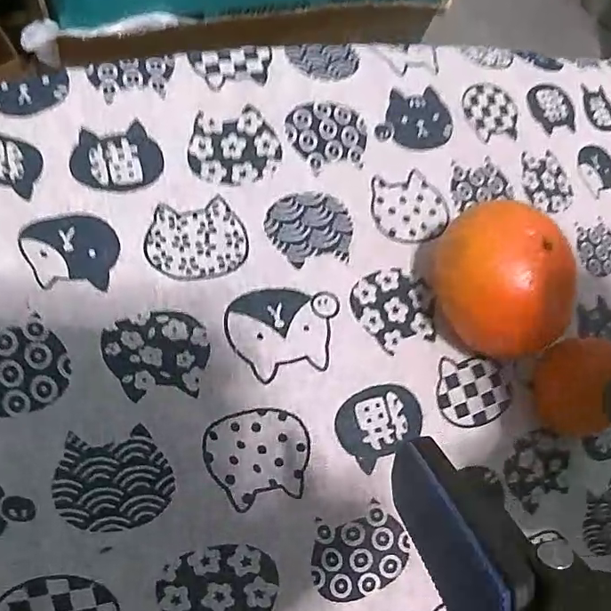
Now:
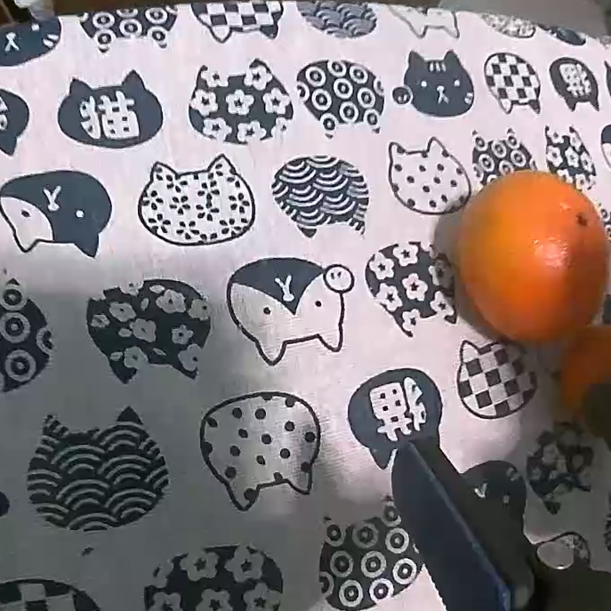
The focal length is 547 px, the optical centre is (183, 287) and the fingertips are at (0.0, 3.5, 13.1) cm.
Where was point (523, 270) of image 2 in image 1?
[493, 292]
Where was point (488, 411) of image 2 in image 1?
[466, 420]
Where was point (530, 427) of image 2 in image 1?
[506, 434]
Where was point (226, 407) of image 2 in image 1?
[225, 422]
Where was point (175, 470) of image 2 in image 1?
[181, 477]
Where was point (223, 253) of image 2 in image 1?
[220, 286]
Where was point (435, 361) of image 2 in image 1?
[415, 377]
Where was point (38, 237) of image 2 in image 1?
[56, 275]
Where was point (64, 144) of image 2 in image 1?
[76, 190]
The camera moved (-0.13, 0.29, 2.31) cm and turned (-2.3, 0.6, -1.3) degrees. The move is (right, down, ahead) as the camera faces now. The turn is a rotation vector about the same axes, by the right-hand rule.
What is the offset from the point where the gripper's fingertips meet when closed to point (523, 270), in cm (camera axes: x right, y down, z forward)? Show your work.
Match in image 1: (493, 292)
Lens distortion: too large to triangulate
Estimated depth ≈ 15.8 cm
Right of the camera ≈ 11.4 cm
Down from the camera ≈ -0.6 cm
Offset = (right, down, depth) - fingertips = (11.4, -0.6, 15.8) - (0.0, 3.5, 13.1) = (11.4, -4.1, 2.7) cm
Between the fingers? no
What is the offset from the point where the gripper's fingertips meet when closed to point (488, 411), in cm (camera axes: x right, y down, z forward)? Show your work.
Match in image 1: (466, 420)
Lens distortion: too large to triangulate
Estimated depth ≈ 17.9 cm
Right of the camera ≈ 11.5 cm
Down from the camera ≈ 4.6 cm
Offset = (right, down, depth) - fingertips = (11.5, 4.6, 17.9) - (0.0, 3.5, 13.1) = (11.5, 1.1, 4.8) cm
Between the fingers? no
